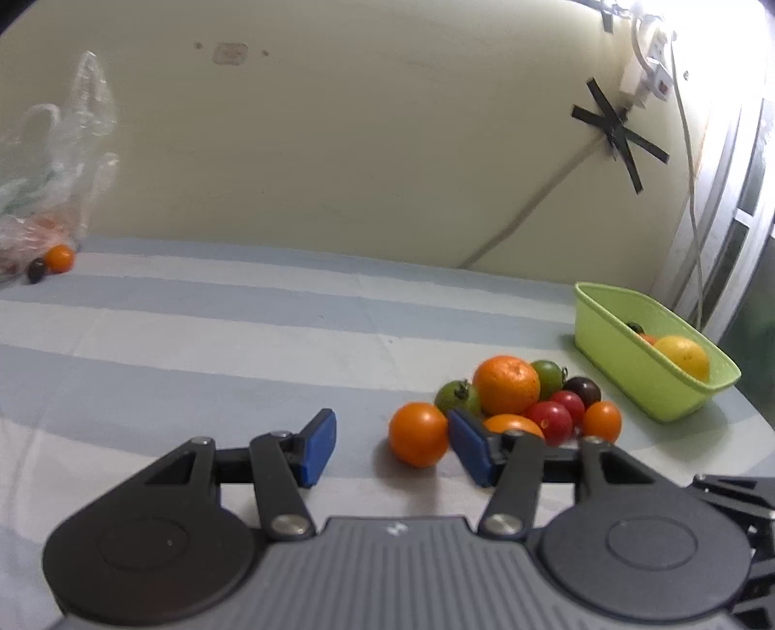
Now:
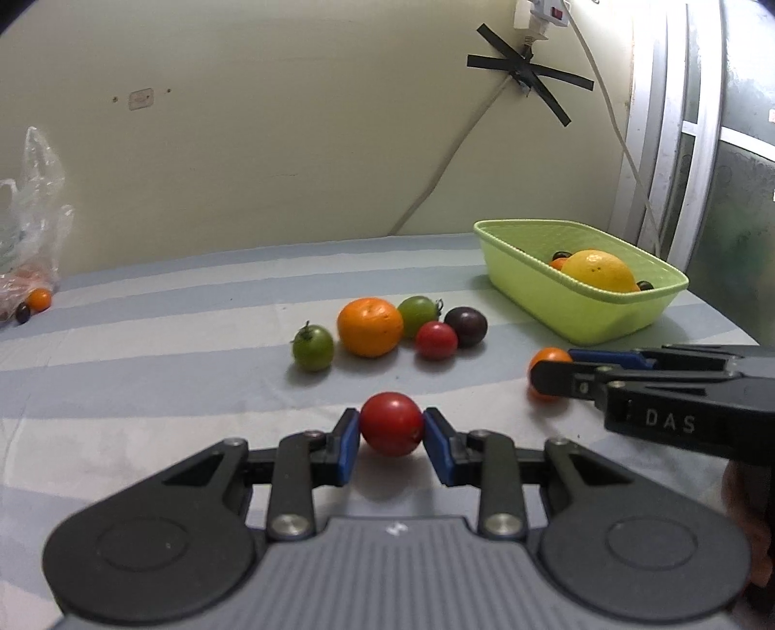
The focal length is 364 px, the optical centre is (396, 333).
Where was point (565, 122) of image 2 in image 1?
[638, 190]
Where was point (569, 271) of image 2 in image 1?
[667, 354]
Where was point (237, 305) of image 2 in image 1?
[332, 325]
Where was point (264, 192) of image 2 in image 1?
[347, 195]
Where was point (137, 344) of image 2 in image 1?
[210, 354]
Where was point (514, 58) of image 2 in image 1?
[612, 119]
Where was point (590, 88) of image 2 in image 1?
[664, 161]
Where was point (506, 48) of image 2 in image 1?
[607, 107]
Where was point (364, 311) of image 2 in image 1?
[512, 373]
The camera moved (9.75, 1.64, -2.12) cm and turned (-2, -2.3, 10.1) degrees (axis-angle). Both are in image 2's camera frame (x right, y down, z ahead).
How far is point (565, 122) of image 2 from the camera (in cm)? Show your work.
Same point in image 1: (638, 190)
Lens distortion: too large to triangulate
Estimated depth ≈ 45.8 cm
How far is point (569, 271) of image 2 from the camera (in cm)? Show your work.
Same point in image 1: (667, 354)
Lens distortion: too large to triangulate
Estimated depth ≈ 25.3 cm
